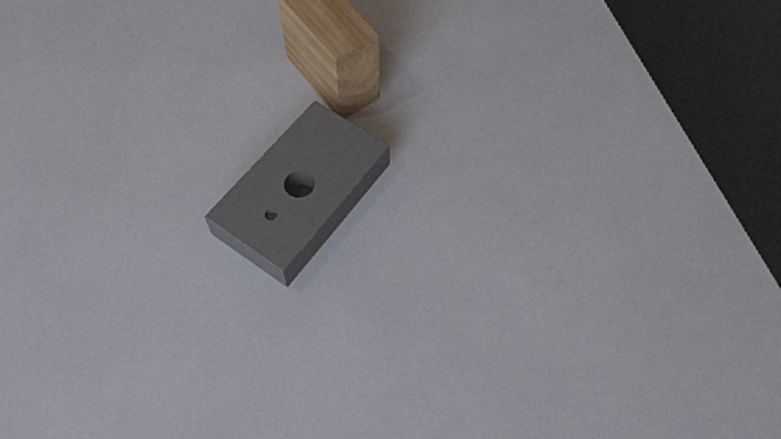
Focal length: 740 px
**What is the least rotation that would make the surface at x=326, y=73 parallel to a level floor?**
around 90 deg

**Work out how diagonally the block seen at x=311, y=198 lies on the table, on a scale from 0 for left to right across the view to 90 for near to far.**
around 55 deg

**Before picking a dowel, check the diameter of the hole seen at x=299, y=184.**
around 1.9 cm

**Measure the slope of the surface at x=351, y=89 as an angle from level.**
around 90 deg

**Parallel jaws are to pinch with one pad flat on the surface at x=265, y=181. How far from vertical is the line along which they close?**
around 0 deg

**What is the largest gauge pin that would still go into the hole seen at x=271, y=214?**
around 0.7 cm

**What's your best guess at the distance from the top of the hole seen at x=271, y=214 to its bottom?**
around 0.4 cm

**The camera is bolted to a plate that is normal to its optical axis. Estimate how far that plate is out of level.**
around 28 deg

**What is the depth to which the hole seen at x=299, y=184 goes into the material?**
around 1.7 cm

